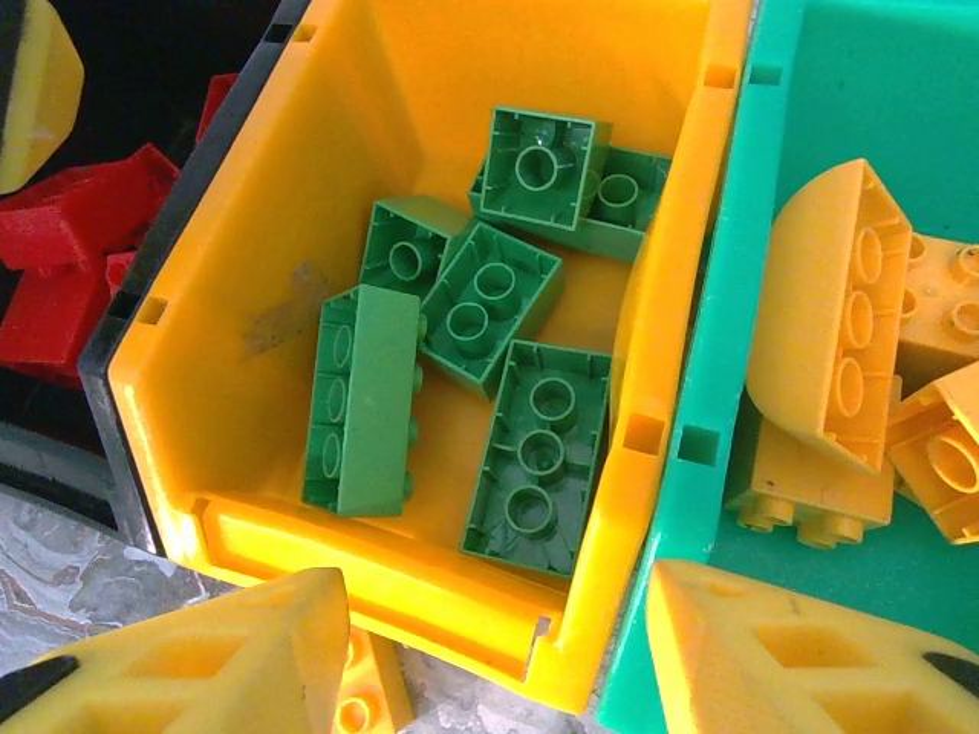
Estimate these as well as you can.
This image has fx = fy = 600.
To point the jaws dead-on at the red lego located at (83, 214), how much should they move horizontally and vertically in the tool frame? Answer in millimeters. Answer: left 139 millimeters; up 33 millimeters
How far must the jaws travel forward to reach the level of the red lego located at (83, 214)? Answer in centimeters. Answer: ~13.5 centimeters
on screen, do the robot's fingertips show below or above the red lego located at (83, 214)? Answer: below
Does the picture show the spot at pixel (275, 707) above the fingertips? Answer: no
